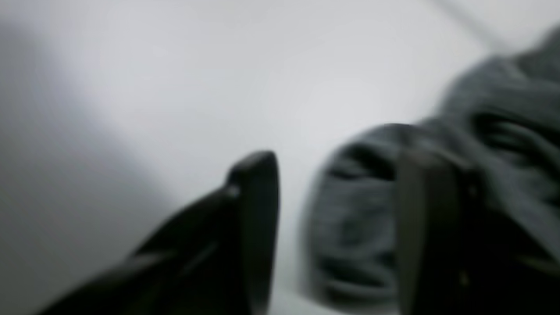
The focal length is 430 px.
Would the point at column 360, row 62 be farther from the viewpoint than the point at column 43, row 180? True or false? true
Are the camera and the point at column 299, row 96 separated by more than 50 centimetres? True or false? false
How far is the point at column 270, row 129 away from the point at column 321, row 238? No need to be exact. 7 centimetres
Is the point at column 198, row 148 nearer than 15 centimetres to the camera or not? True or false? false
